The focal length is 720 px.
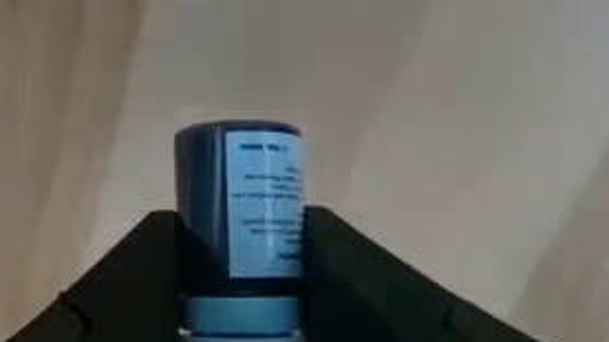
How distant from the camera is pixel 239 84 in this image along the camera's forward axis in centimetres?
12.2

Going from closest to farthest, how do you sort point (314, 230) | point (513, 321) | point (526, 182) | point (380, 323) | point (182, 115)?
point (380, 323) → point (314, 230) → point (182, 115) → point (526, 182) → point (513, 321)

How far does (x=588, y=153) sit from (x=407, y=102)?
0.126 ft

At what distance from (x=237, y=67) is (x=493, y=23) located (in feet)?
0.14

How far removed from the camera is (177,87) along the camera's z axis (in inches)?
4.72

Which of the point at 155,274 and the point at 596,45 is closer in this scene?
the point at 155,274

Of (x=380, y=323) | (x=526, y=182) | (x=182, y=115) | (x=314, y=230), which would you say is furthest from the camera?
(x=526, y=182)

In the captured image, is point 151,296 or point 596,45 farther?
point 596,45

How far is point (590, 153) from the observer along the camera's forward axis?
144mm

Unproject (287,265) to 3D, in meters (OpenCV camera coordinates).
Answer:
(-0.003, 0.012, 0.097)

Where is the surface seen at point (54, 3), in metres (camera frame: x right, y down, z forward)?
(-0.039, -0.026, 0.107)

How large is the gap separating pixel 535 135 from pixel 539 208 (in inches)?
0.74

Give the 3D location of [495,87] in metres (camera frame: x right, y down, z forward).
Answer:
(0.032, -0.015, 0.131)

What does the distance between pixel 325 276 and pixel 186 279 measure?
1.9 cm

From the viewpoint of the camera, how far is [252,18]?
0.376 ft

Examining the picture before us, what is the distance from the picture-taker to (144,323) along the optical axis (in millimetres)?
70

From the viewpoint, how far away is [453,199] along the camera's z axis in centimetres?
14.6

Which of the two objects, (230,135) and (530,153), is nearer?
(230,135)

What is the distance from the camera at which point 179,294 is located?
92 mm

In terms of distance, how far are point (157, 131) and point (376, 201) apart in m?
0.04

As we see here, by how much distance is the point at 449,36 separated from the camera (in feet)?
0.40

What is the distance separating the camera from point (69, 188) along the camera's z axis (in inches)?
5.09

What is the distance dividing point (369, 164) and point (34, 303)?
7.5 centimetres
